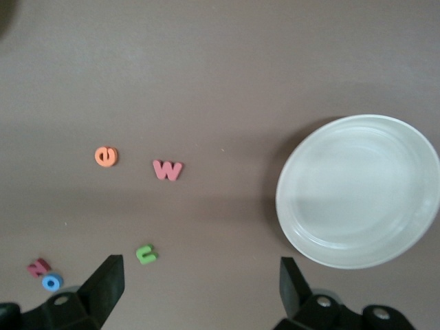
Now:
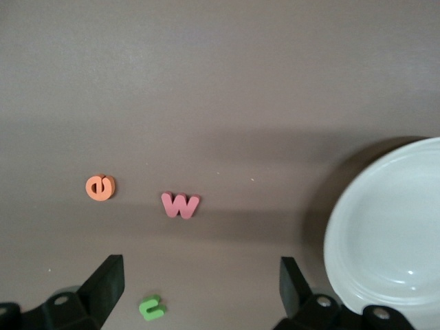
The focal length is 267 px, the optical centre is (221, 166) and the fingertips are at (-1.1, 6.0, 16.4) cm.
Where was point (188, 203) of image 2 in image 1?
[173, 168]
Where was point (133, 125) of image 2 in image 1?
[130, 108]
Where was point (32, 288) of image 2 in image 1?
[52, 239]
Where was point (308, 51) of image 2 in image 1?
[262, 51]
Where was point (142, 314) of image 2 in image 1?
[139, 259]
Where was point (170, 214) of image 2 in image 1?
[160, 177]
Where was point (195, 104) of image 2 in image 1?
[178, 91]
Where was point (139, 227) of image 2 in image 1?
[136, 188]
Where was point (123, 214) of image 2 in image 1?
[123, 177]
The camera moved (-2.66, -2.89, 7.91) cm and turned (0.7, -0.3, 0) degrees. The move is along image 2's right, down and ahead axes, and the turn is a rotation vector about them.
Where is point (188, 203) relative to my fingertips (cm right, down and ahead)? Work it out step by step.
Same point in image 1: (173, 168)
Lens distortion: small
Without the rotation = (173, 168) rotated by (-0.7, 0.3, 0) degrees = (174, 171)
Shift in y = 171 - 203 = -32 px
Pixels from centre = 171 - 166 = 5 px
Depth = (focal length × move down - pixels from centre × move ahead) / shift = (267 × (-2.89) - 5 × 7.91) / (-32) = (-771.63 - 39.55) / (-32) = -811.18 / (-32) = 25.3 cm
Right of the camera = (x - centre x) × depth / focal length = (188 - 221) × 25.3 / 267 = -3.1 cm
Down from the camera = (y - centre y) × depth / focal length = (203 - 166) × 25.3 / 267 = 3.5 cm
From the fingertips = (right, down, depth) - fingertips = (-3.1, 3.5, 25.3) - (-1.1, 6.0, 16.4) = (-2.0, -2.5, 8.9) cm
Between the fingers? no
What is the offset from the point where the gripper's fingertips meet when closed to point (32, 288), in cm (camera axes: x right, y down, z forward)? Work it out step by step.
Same point in image 1: (52, 239)
Lens distortion: small
Without the rotation = (52, 239) rotated by (-0.7, 0.3, 0) degrees = (53, 242)
Shift in y = 242 - 288 = -46 px
Pixels from centre = 242 - 166 = 76 px
Depth = (focal length × move down - pixels from centre × move ahead) / shift = (267 × (-2.89) - 76 × 7.91) / (-46) = (-771.63 - 601.16) / (-46) = -1372.79 / (-46) = 29.8 cm
Right of the camera ≈ -21.4 cm
Down from the camera ≈ 13.8 cm
From the fingertips = (right, down, depth) - fingertips = (-21.4, 13.8, 29.8) - (-1.1, 6.0, 16.4) = (-20.3, 7.8, 13.4) cm
Between the fingers? no
